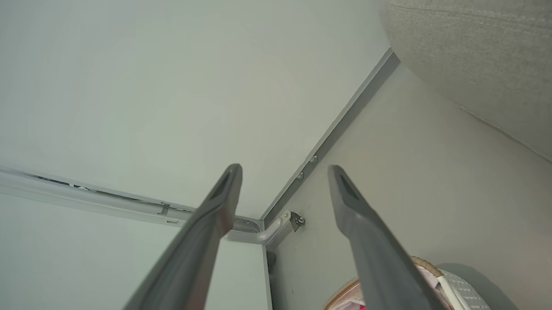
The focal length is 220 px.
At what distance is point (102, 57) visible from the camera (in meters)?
0.514

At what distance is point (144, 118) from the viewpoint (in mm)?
628

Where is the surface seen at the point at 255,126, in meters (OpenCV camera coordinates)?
(-0.065, -0.094, 0.711)

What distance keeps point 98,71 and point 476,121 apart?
88.7 centimetres

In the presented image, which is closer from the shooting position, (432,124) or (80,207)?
(432,124)

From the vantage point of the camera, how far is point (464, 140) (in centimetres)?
44.2

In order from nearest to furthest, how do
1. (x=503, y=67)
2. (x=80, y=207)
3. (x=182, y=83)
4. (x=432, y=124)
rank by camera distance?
(x=503, y=67) < (x=432, y=124) < (x=182, y=83) < (x=80, y=207)

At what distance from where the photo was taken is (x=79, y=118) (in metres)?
0.592

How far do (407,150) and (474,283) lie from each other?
0.307 metres

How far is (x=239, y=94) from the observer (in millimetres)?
638

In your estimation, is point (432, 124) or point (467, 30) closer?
point (467, 30)

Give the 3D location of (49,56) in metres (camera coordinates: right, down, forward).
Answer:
(-0.544, -0.236, 0.488)

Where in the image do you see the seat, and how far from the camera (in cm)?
[480, 52], 18.6 cm

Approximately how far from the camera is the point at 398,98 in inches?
24.74

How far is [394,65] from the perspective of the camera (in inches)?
26.75

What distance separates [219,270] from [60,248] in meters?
0.453

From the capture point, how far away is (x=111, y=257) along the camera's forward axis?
60.7 centimetres

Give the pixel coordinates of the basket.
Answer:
(422,262)

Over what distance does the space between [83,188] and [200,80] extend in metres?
0.571
